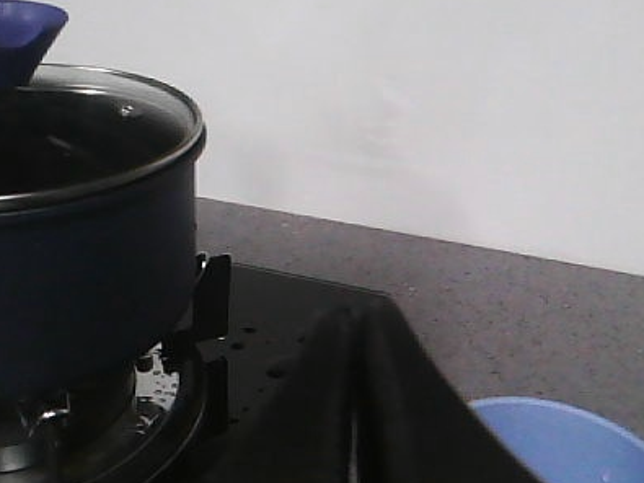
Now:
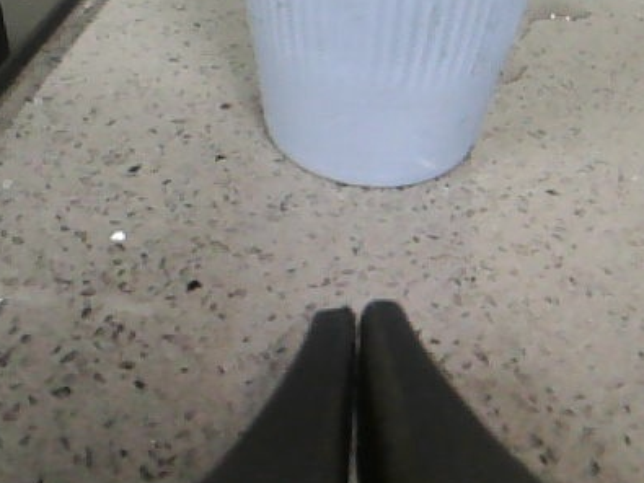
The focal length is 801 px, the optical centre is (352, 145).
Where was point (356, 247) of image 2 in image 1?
out of view
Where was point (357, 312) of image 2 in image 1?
out of view
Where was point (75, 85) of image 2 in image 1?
out of view
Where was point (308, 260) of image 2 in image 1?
out of view
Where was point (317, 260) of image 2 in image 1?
out of view
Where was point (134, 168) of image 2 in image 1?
out of view
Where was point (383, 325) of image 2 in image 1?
on the gripper
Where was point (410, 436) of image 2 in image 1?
on the gripper
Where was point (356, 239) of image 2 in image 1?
out of view
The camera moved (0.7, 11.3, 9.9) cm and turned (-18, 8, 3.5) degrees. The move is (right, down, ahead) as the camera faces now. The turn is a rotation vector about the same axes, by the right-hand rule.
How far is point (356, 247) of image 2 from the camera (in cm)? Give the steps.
Match in image 1: out of view, so can't triangulate
Estimated depth ~ 18.5 cm
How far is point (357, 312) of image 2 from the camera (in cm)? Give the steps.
Match in image 1: out of view, so can't triangulate
Estimated depth ~ 16.7 cm
